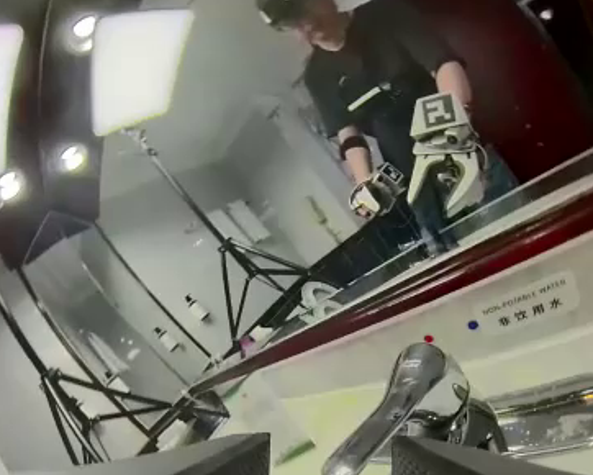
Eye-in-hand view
Estimate how far from the lens the point at [294, 144] is.
a) 272.4 cm
b) 82.2 cm
c) 182.7 cm
d) 122.6 cm
Answer:
c)
How far does the camera sit from the point at [262, 407]?
a) 233.8 cm
b) 59.7 cm
c) 30.2 cm
d) 118.2 cm
Answer:
c)
How far off is the point at [187, 346] from whoever took this picture?
a) 229.6 cm
b) 120.8 cm
c) 436.6 cm
d) 830.2 cm
Answer:
b)
Who is nearer to the camera, the point at [551, 248] or the point at [297, 425]?
a) the point at [297, 425]
b) the point at [551, 248]
Answer:
b)
hey which is further back, the point at [443, 185] or the point at [510, 256]
a) the point at [443, 185]
b) the point at [510, 256]
Answer:
a)
Tell me the distance between the point at [297, 425] and the point at [551, 248].
a) 36.7 cm
b) 62.5 cm
Answer:
a)
